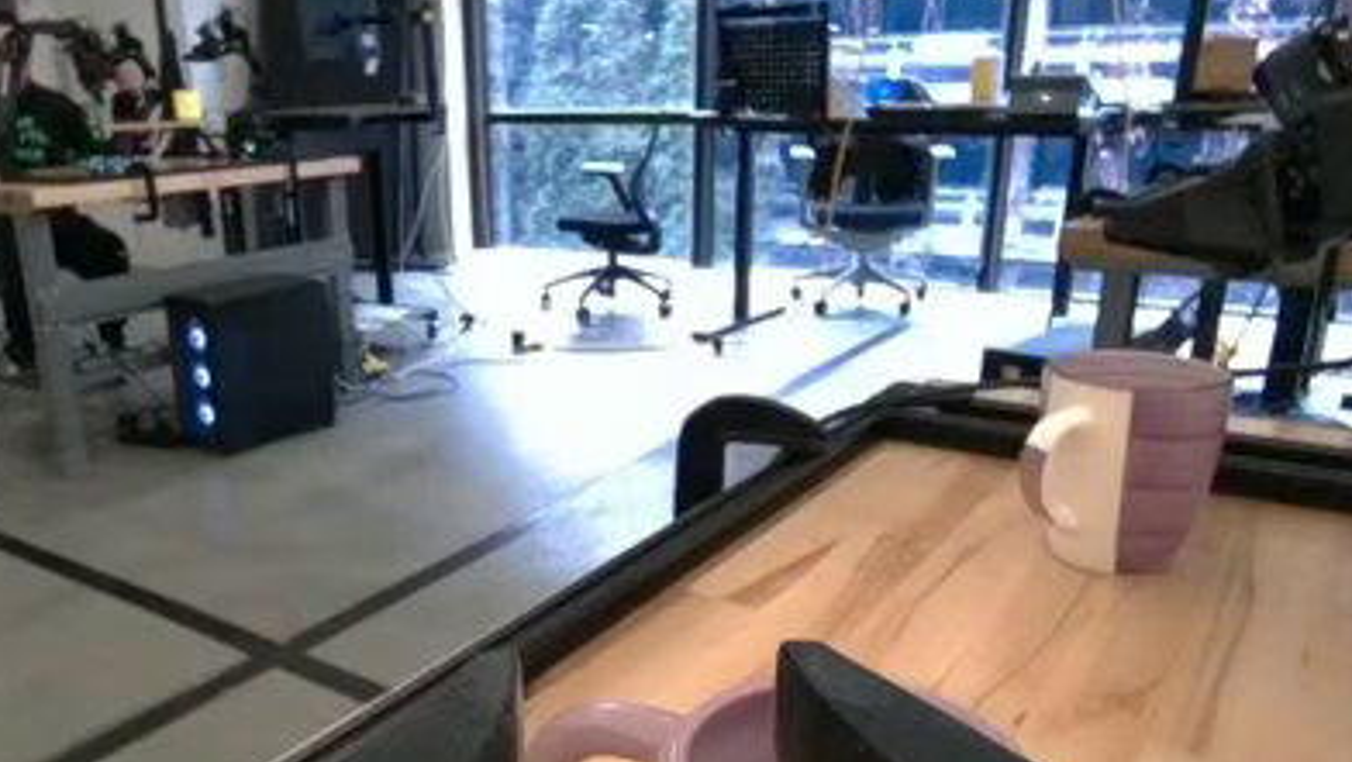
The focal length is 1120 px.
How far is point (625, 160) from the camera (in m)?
5.13
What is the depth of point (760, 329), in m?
4.34
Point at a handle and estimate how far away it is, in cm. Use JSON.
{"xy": [608, 729], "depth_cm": 27.6}
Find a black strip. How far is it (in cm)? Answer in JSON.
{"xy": [81, 574], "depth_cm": 255.5}
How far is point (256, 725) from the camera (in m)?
1.94
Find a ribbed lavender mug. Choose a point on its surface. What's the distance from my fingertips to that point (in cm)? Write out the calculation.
Where the fingertips would meet: at (643, 697), depth ≈ 11.0 cm
Ribbed lavender mug: at (1136, 405), depth ≈ 53.6 cm
Ahead = object depth - fingertip depth = 53.6 - 11.0 = 42.6 cm
Right of the fingertips ≈ 27.8 cm
Down from the fingertips ≈ -6.6 cm
Straight-line distance = √(ahead² + right² + down²) = √(42.6² + 27.8² + (-6.6)²) = 51.3 cm
